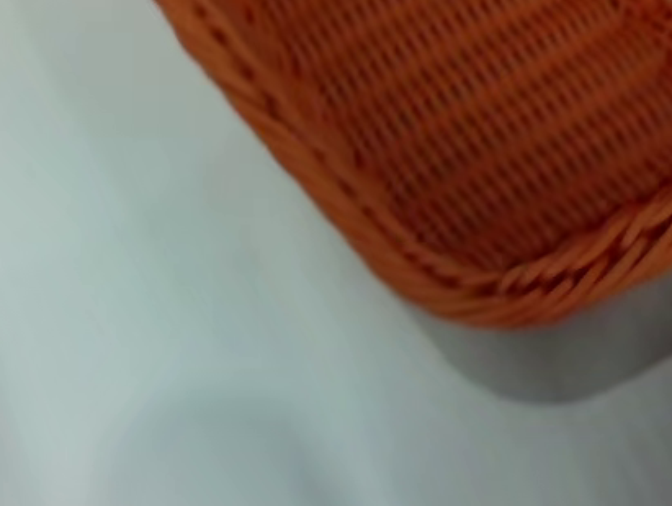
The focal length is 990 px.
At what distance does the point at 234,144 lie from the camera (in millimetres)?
355

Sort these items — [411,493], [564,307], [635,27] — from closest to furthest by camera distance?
[564,307], [411,493], [635,27]

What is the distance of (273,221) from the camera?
343mm

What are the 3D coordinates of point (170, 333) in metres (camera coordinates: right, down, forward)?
(-0.055, 0.027, 0.326)

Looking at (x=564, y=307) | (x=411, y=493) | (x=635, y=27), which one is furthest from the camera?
(x=635, y=27)

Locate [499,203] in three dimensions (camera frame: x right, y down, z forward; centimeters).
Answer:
(5.4, -1.6, 33.2)

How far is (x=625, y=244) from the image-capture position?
0.803ft

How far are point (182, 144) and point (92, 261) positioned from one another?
0.176 ft

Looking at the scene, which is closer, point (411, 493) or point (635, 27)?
point (411, 493)

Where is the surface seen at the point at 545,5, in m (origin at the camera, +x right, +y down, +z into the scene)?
(0.077, -0.091, 0.368)

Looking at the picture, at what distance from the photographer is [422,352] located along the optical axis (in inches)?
12.84

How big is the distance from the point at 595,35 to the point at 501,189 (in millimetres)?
75

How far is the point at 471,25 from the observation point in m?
0.361

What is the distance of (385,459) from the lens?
31.2 cm

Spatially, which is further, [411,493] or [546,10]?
[546,10]

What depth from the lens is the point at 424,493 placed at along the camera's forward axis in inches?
12.13

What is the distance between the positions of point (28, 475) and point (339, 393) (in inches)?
3.93

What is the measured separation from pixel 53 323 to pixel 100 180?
0.054 metres

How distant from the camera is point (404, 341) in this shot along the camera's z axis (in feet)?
1.074

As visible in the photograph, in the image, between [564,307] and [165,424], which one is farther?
[165,424]

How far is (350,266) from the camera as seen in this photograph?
33.8 cm

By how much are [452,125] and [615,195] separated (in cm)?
5.9
